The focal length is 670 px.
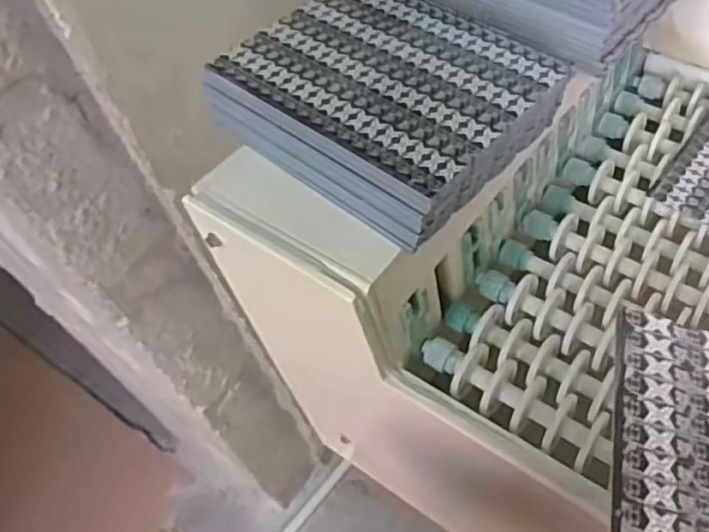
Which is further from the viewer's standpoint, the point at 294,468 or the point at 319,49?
the point at 294,468

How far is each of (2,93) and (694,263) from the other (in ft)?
1.925

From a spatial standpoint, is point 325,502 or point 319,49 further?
point 325,502

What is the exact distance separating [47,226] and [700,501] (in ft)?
2.102

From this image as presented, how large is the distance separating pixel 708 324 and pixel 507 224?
0.570 feet

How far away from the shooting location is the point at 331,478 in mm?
1399

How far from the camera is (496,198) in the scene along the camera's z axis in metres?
0.482

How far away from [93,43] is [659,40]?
0.508 meters

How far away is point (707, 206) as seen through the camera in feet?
1.599

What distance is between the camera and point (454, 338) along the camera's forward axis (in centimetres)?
49.8

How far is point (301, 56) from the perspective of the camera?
0.454m

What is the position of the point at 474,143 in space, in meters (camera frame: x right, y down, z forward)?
(0.070, -0.070, 0.375)

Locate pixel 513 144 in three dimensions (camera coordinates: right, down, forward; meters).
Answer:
(0.101, -0.077, 0.410)

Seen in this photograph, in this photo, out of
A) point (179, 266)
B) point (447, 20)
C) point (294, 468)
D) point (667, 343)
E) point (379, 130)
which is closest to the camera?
point (667, 343)

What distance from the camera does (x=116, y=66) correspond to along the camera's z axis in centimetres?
66.0

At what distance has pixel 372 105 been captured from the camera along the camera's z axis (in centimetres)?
41.1

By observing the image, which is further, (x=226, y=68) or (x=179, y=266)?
(x=179, y=266)

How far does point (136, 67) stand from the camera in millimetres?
676

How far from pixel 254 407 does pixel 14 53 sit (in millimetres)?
682

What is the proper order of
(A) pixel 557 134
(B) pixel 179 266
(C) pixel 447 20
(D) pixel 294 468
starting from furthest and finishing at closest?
(D) pixel 294 468 → (B) pixel 179 266 → (A) pixel 557 134 → (C) pixel 447 20

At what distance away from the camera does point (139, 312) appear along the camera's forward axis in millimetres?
863

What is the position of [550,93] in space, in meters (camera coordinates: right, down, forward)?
(0.122, -0.107, 0.398)

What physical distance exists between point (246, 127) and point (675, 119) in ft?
1.244
